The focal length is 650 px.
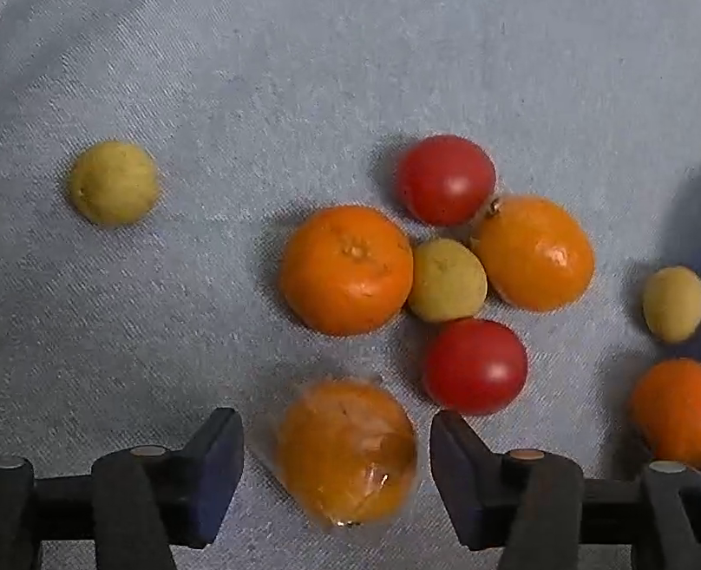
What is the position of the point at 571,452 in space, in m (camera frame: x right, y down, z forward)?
(0.077, 0.058, 0.210)

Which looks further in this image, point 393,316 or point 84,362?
point 393,316

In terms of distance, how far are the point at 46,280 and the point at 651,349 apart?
21.7 cm

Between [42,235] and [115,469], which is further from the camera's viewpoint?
[42,235]

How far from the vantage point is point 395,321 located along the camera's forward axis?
207mm

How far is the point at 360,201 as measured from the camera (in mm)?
216

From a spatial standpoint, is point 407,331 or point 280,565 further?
point 407,331

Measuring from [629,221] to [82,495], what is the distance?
22.6cm

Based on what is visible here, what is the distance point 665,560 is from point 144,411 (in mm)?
152

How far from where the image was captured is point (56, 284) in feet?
0.606

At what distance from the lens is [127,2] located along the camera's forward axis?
0.209 metres

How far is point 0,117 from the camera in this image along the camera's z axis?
0.193m

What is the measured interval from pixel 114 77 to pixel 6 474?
0.158 meters

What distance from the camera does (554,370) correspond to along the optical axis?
21.8cm

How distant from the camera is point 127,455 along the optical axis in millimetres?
97

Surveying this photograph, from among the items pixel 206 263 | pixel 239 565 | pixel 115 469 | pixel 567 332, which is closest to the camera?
pixel 115 469

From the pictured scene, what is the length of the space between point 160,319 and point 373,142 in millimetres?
96

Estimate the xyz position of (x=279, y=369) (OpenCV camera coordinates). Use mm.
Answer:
(-21, 26, 195)

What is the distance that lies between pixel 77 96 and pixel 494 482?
7.06 inches

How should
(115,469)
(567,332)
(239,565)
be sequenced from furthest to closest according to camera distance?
(567,332) → (239,565) → (115,469)

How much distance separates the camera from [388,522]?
191 millimetres

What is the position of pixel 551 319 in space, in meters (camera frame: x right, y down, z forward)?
(0.072, 0.013, 0.223)

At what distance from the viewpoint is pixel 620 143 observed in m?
0.255
